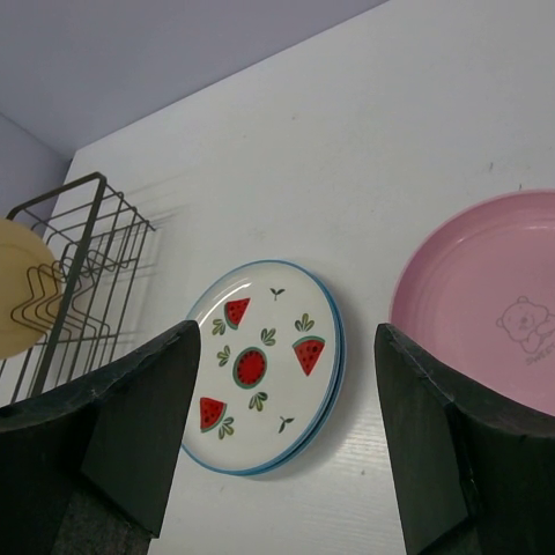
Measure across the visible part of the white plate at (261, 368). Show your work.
Actual span: about 20.7 cm
Edges: (260, 471), (267, 261)
Apparent span = sqrt((267 - 260)^2 + (471 - 261)^2) = 210 px
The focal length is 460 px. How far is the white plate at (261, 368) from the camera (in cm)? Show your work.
Distance from the camera = focal length * actual span / apparent span = 460 * 20.7 / 210 = 45.3 cm
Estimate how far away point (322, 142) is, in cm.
53.9
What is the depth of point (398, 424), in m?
0.11
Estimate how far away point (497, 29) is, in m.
0.46
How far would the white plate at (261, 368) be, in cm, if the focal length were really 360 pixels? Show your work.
Distance from the camera = focal length * actual span / apparent span = 360 * 20.7 / 210 = 35.5 cm
